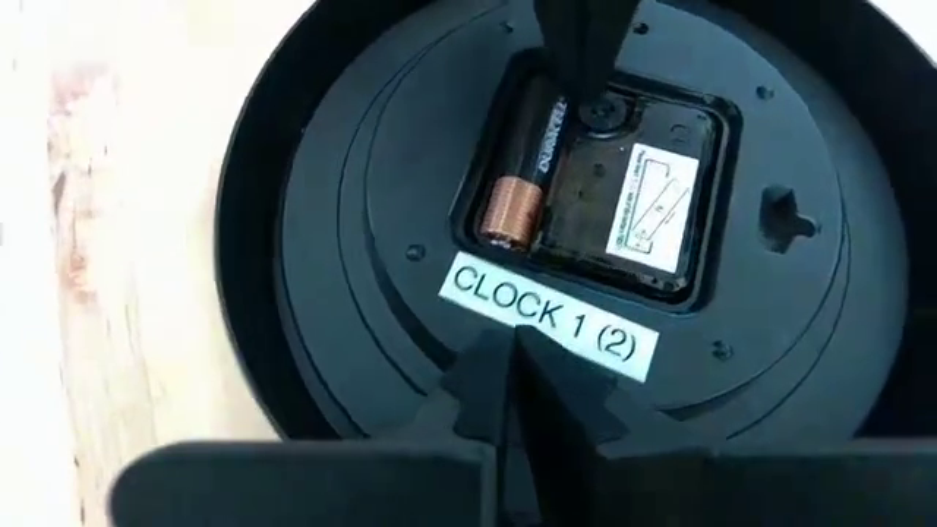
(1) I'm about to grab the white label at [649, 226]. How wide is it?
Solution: 21 mm
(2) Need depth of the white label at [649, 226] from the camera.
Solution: 143 mm
